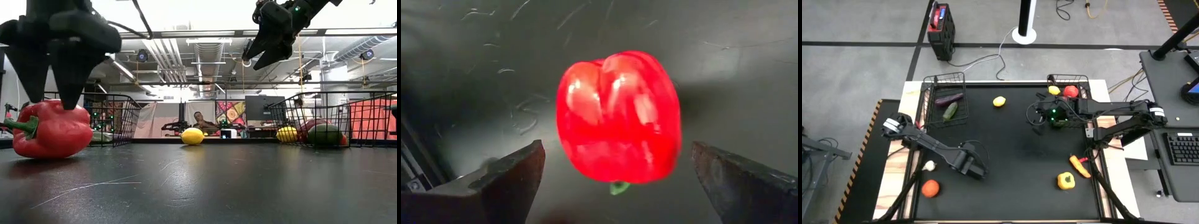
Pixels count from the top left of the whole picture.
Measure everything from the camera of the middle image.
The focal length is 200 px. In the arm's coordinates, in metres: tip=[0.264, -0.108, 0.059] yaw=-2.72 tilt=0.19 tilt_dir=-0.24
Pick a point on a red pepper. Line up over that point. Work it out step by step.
Red pepper: at (617, 115)
Where the gripper would land: (619, 149)
Gap right in the image: about -0.001 m
Gap up in the image: about 0.019 m
Image right, in the arm's axes = (cos(yaw), sin(yaw)) = (cos(-2.72), sin(-2.72)) = (-0.912, -0.409)
Image up, in the arm's axes = (-sin(yaw), cos(yaw)) = (0.409, -0.912)
Move = gap right * image right + gap up * image up = -0.001 * (-0.912, -0.409) + 0.019 * (0.409, -0.912) = (0.009, -0.017) m
Target = tip + move = (0.264, -0.108) + (0.009, -0.017) = (0.273, -0.125) m
Length of the move = sqrt(0.009^2 + (-0.017)^2) = 0.019 m
Lined up to begin with (within 0.02 m)? 0.019 < 0.02, so yes
